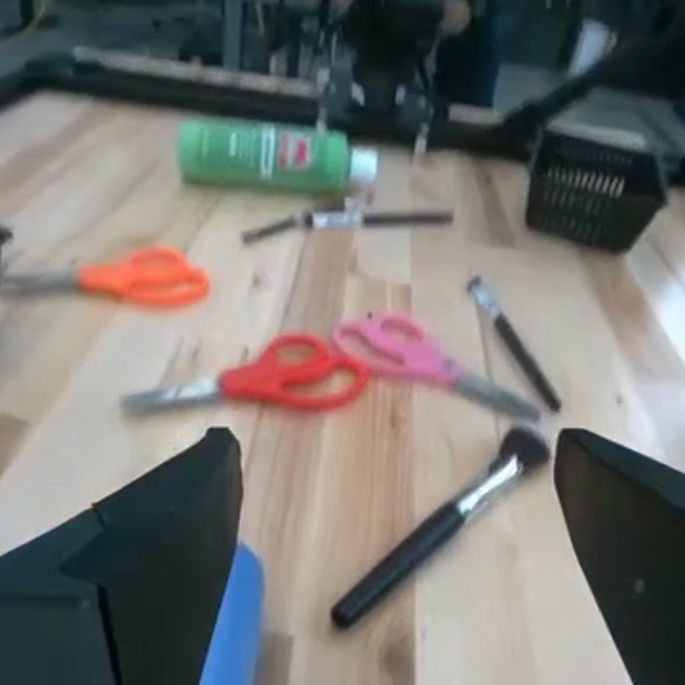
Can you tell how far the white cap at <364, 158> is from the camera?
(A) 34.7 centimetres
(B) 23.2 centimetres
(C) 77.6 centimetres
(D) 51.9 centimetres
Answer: D
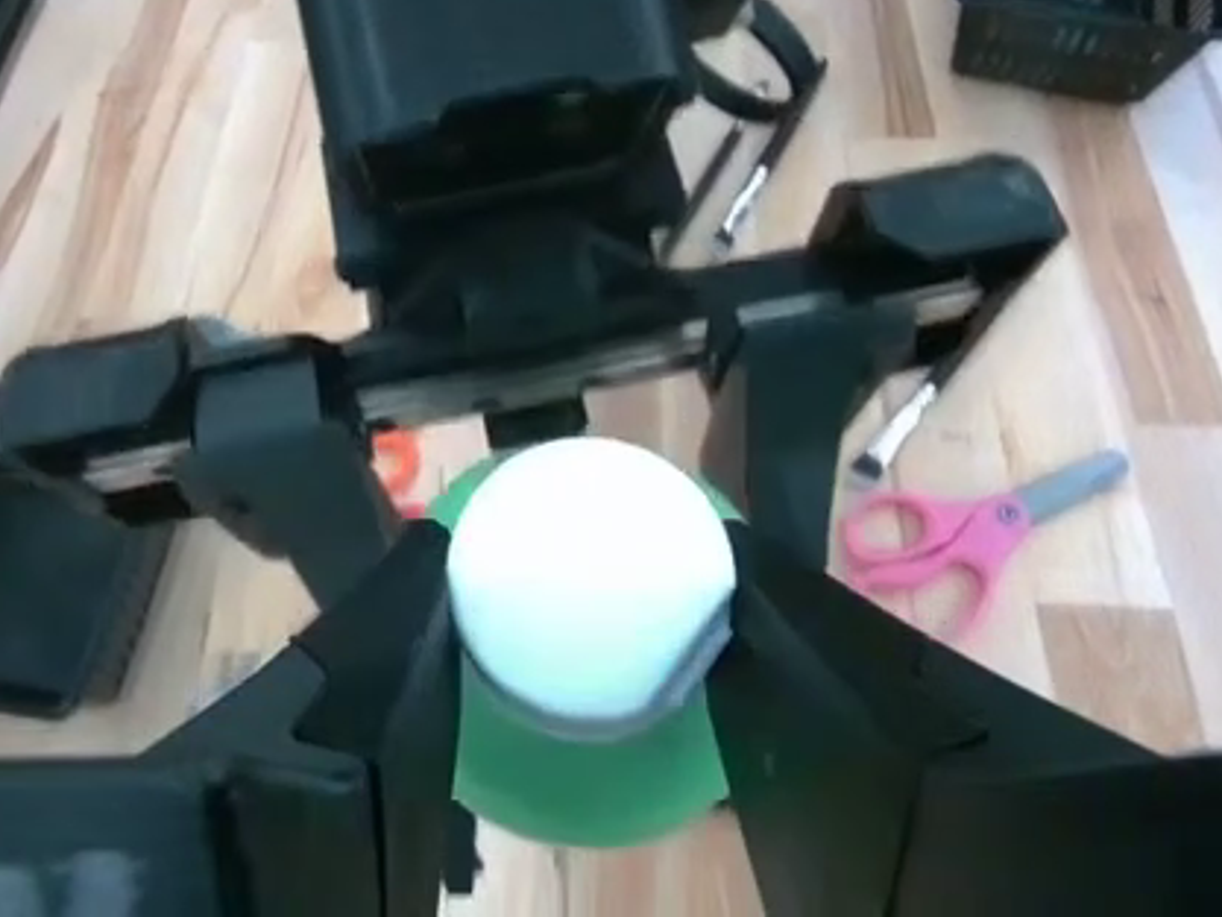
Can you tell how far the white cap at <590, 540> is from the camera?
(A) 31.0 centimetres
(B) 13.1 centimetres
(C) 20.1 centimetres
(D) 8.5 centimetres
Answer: D
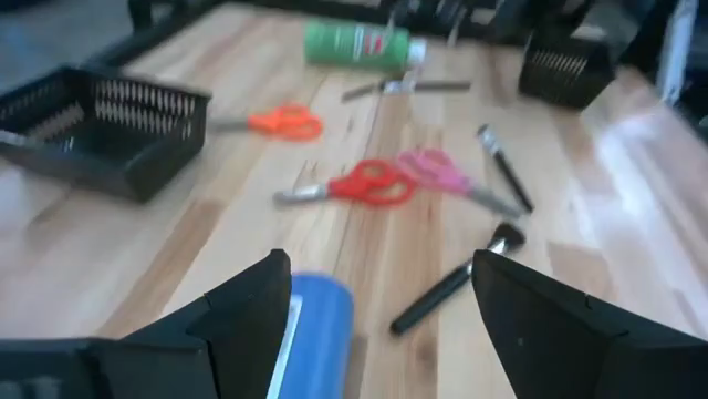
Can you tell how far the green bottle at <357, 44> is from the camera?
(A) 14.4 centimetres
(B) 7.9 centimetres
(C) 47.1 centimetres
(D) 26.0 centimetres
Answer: C
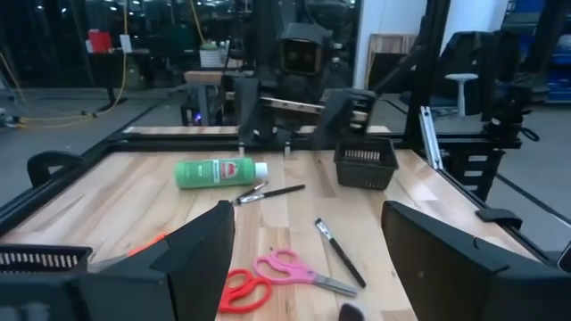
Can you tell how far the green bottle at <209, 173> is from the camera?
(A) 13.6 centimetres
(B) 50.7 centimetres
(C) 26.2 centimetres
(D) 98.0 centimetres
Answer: B
